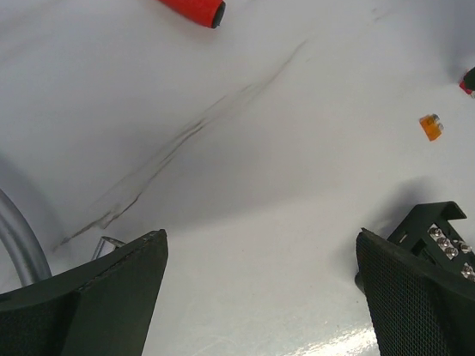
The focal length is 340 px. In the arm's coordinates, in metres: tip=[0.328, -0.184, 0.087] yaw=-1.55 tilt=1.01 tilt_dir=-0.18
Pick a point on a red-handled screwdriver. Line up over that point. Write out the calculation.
Red-handled screwdriver: pixel (197, 3)
Spot straight below the gripper: (217, 232)
Gap right in the picture ≈ -0.018 m
Gap up in the picture ≈ 0.146 m
Picture right, in the arm's axes = (cos(yaw), sin(yaw)) = (cos(-1.55), sin(-1.55)) = (0.021, -1.000)
Picture up, in the arm's axes = (-sin(yaw), cos(yaw)) = (1.000, 0.021)
Move = gap right * picture right + gap up * picture up = -0.018 * (0.021, -1.000) + 0.146 * (1.000, 0.021) = (0.146, 0.021) m
Target = tip + move = (0.328, -0.184) + (0.146, 0.021) = (0.474, -0.163) m
Length of the move = sqrt(0.146^2 + 0.021^2) = 0.148 m
Lined up before moving (within 0.02 m)? 0.148 >= 0.02, so no
